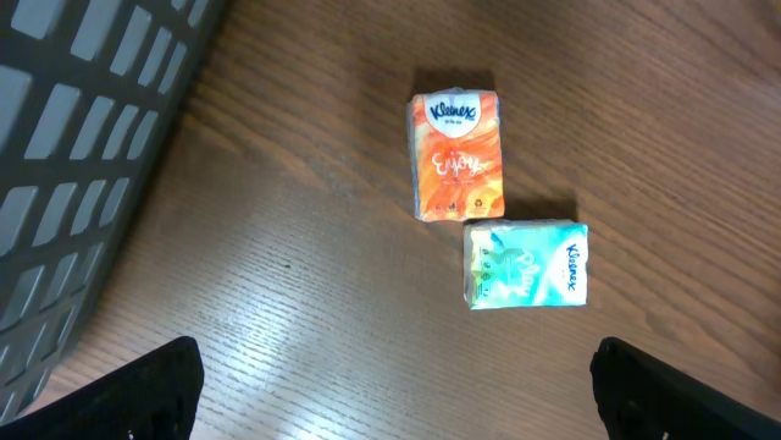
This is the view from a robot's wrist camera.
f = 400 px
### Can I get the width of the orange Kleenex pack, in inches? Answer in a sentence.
To fit around the orange Kleenex pack, the fingers should spread 2.1 in.

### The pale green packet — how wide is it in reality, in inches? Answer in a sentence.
The pale green packet is roughly 2.0 in across.

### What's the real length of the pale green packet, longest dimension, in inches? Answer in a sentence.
Based on the photo, the length of the pale green packet is estimated at 2.9 in.

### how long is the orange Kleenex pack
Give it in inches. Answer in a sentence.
The longest measurement of the orange Kleenex pack is around 3.0 in.

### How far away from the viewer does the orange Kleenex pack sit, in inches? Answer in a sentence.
The range from the camera to the orange Kleenex pack is 9.0 in.

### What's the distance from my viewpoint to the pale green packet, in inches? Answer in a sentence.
From where the picture was taken, the pale green packet is about 9.3 in away.

